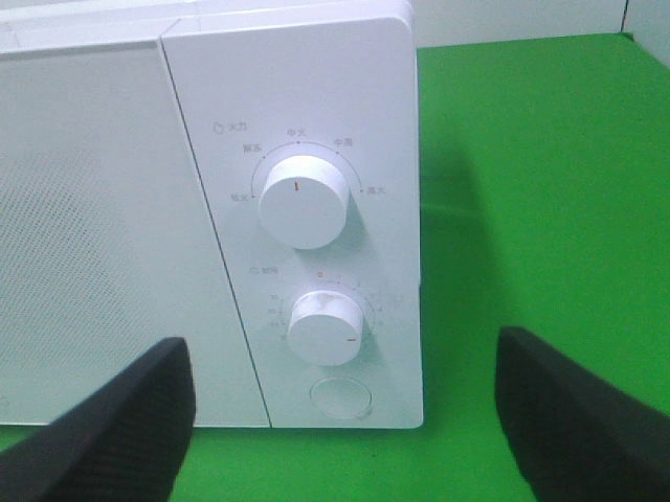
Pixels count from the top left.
> What move do the gripper fingers need, in their own frame, to reach the round button (centimeters)? Round it. Say it as you would aloud.
right: one centimetre, down: twelve centimetres, forward: fifteen centimetres
